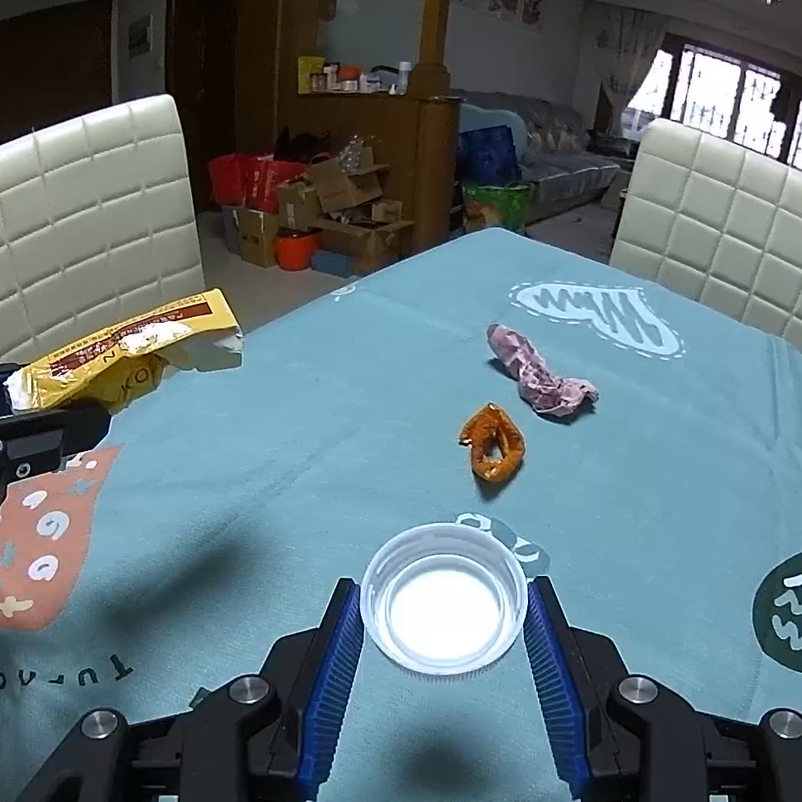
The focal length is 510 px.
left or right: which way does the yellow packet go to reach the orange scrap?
right
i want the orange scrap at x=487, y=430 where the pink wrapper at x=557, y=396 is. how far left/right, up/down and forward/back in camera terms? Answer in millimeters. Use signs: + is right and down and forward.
[47, -24, 32]
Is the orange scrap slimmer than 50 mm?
yes
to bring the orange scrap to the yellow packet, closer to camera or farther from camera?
closer
